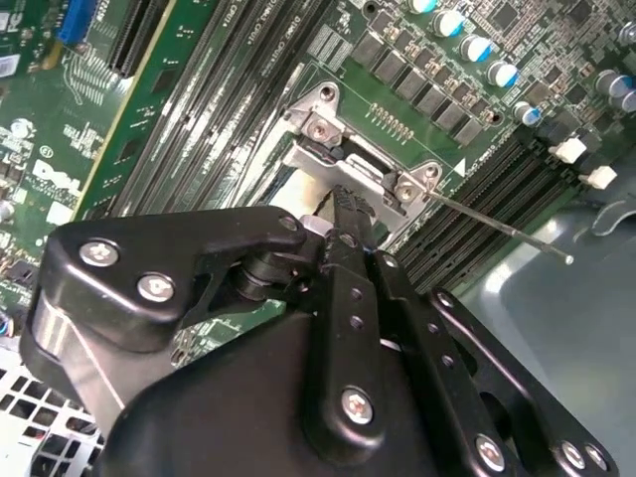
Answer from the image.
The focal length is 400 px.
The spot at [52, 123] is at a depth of 158 mm.
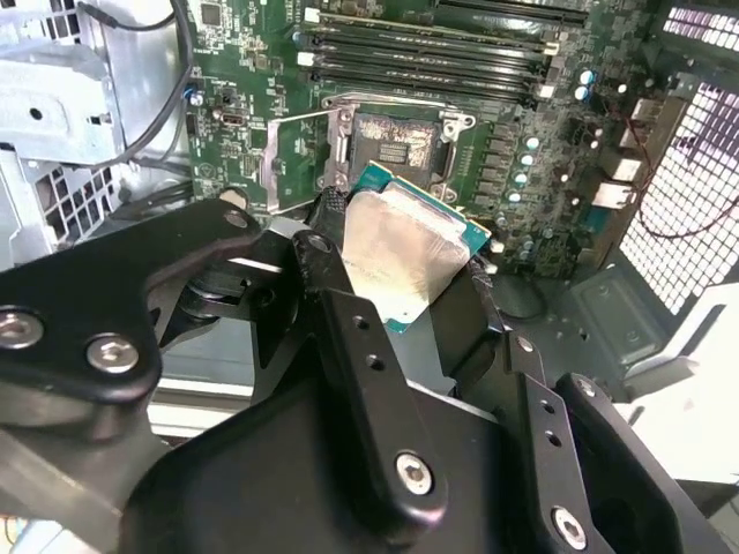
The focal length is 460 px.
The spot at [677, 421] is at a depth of 255 mm.
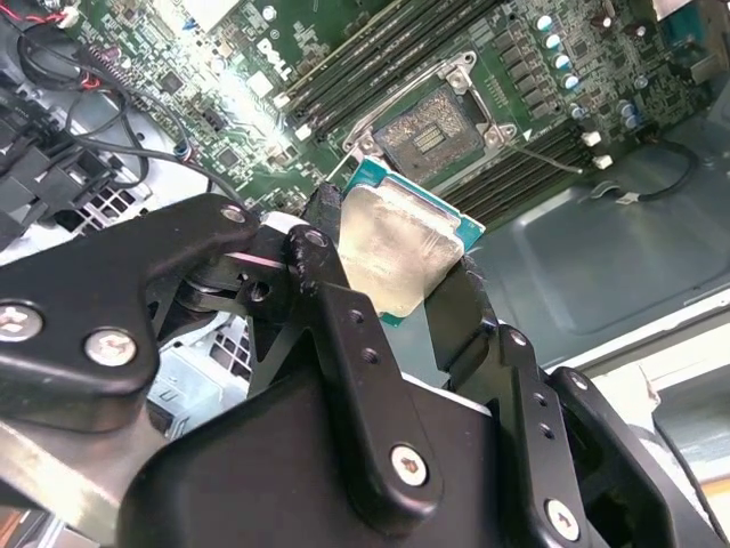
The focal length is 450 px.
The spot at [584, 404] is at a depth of 104 mm.
